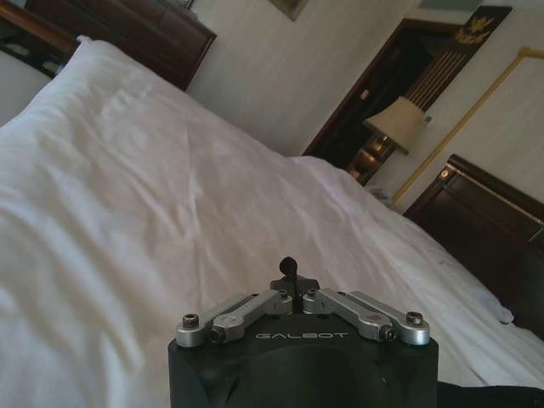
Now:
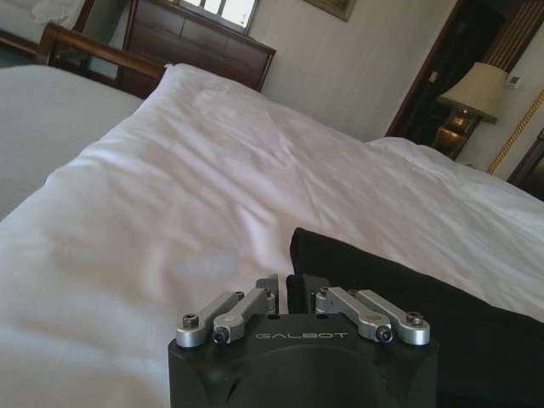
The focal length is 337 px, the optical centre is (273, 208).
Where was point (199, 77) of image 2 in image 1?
[116, 69]
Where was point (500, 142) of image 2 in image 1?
[408, 173]
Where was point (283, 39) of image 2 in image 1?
[227, 22]
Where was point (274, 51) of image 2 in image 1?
[214, 35]
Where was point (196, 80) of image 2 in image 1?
[112, 74]
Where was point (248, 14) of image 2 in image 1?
out of view
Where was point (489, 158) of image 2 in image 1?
[396, 185]
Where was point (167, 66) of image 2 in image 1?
[81, 40]
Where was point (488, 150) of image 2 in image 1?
[397, 178]
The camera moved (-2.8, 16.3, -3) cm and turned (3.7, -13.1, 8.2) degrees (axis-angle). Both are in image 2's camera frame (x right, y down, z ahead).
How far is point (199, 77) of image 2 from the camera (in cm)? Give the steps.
Same point in image 1: (116, 69)
Lens distortion: small
Without the rotation = (116, 69) rotated by (-3.7, 13.1, -8.2) degrees = (190, 120)
Parallax in y = 120 - 77 = 43 px
Pixels from centre = 120 - 208 = -88 px
Depth = (focal length × move down - pixels from centre × move ahead) / parallax = (337 × 16.3 - (-88) × (-3)) / 43 = (5493.1 - 264) / 43 = 5229.1 / 43 = 121.6 cm
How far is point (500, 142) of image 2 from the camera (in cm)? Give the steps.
Same point in image 1: (408, 173)
Lens distortion: small
Without the rotation = (408, 173) rotated by (-3.7, 13.1, -8.2) degrees = (501, 165)
Parallax in y = 165 - 142 = 23 px
Pixels from centre = 165 - 208 = -43 px
Depth = (focal length × move down - pixels from centre × move ahead) / parallax = (337 × 16.3 - (-43) × (-3)) / 23 = (5493.1 - 129) / 23 = 5364.1 / 23 = 233.2 cm
